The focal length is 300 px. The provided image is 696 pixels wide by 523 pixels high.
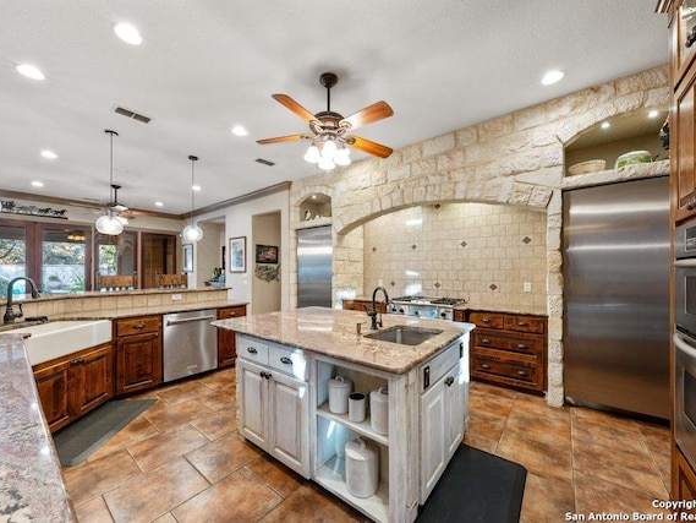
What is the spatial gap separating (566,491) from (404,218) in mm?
3724

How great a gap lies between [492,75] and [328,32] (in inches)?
55.6

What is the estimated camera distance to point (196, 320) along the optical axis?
3572mm

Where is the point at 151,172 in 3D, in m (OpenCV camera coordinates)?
(-3.15, -1.43, 4.75)

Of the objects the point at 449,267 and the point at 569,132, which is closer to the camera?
the point at 569,132

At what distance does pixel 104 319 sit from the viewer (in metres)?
2.90

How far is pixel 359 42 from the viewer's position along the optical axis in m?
2.10

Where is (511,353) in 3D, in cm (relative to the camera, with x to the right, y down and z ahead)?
(176, 99, 325)

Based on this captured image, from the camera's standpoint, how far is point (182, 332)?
3.45 metres

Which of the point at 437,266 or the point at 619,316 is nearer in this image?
the point at 619,316

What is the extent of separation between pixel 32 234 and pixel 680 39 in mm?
9320

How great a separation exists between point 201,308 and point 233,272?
10.0 feet

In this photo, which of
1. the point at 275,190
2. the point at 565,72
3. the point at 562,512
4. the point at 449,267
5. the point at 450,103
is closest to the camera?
the point at 562,512

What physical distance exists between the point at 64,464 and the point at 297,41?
333cm

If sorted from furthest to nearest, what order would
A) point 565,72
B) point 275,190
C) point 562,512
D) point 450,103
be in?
point 275,190, point 450,103, point 565,72, point 562,512

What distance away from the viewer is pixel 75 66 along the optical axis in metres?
2.26

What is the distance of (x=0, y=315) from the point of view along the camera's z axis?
8.03ft

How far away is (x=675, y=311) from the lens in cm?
140

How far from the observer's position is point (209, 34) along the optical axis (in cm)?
201

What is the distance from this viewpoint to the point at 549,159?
2.90 meters

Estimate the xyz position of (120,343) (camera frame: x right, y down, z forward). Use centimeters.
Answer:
(-232, 83, 302)

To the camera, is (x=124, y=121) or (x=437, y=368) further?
(x=124, y=121)

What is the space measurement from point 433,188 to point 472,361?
2091mm
